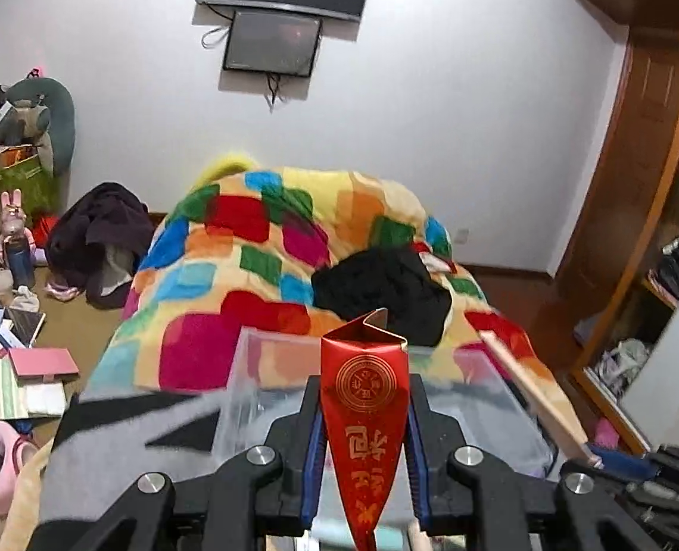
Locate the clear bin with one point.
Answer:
(491, 403)

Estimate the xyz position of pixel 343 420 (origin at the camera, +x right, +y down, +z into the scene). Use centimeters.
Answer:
(0.1, 4.1, 9.7)

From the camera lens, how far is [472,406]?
373mm

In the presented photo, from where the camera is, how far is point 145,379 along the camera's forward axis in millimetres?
432

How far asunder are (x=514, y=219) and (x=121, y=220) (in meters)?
2.15

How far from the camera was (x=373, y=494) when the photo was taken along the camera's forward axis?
91 millimetres

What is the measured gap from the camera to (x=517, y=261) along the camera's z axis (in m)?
2.33

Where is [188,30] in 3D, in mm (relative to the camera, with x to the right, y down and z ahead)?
(-701, -1111, 1278)

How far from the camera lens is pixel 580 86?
1697 mm

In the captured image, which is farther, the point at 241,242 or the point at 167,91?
the point at 167,91

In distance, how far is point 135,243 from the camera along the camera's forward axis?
0.83m

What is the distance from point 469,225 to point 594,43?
155.7 cm

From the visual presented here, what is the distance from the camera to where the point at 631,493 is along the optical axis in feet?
0.39

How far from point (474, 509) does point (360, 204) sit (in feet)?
3.09

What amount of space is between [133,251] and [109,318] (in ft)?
0.58

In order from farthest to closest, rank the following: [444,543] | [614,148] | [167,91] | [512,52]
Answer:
[614,148]
[512,52]
[167,91]
[444,543]

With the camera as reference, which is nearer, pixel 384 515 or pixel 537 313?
pixel 384 515

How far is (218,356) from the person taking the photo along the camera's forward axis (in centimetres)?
48.8
